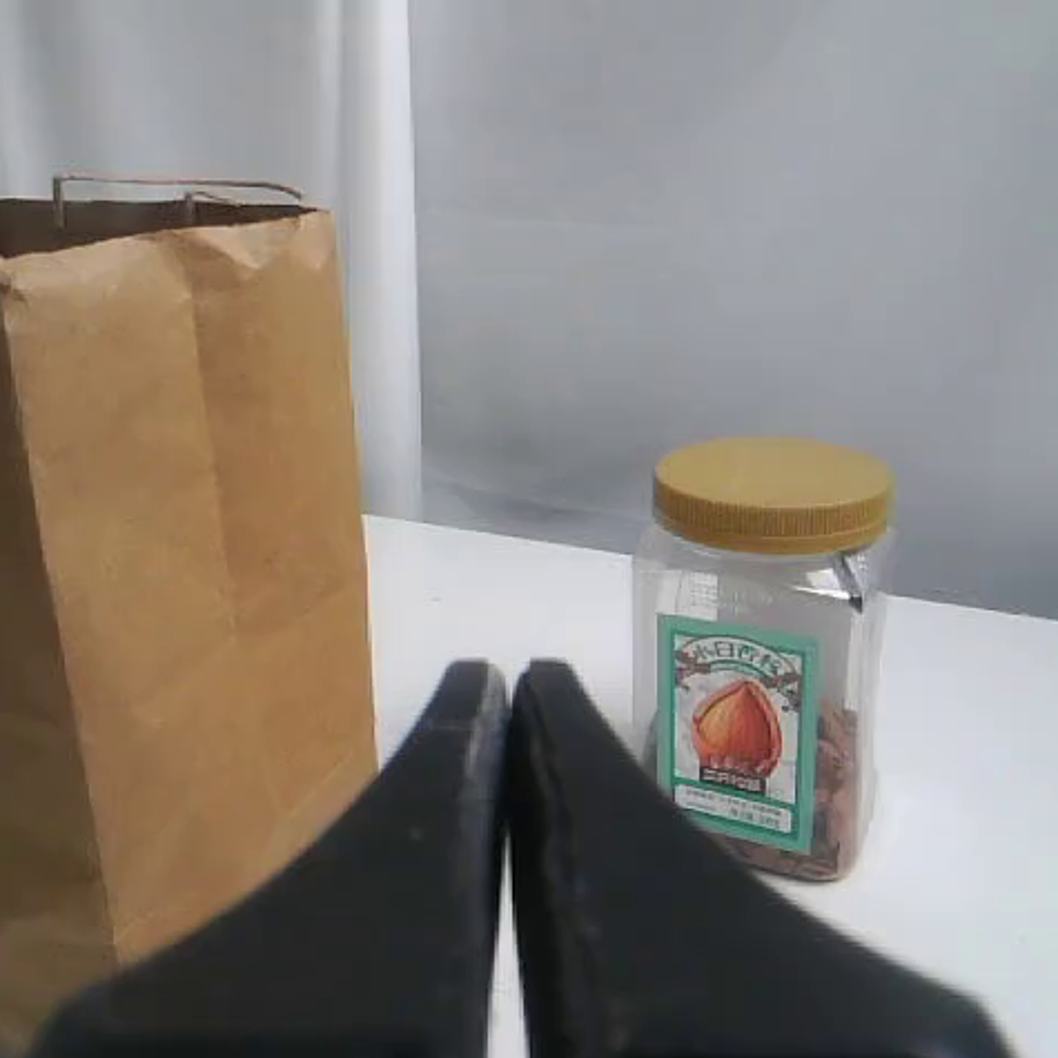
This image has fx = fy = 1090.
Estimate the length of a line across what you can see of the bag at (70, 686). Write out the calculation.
Physical size: about 21.8 cm
Opposite edges: (50, 252), (85, 980)
Apparent size = sqrt((85 - 50)^2 + (980 - 252)^2) = 729 px
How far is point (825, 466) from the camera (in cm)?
44.8
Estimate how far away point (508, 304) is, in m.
0.888
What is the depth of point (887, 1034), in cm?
5.1
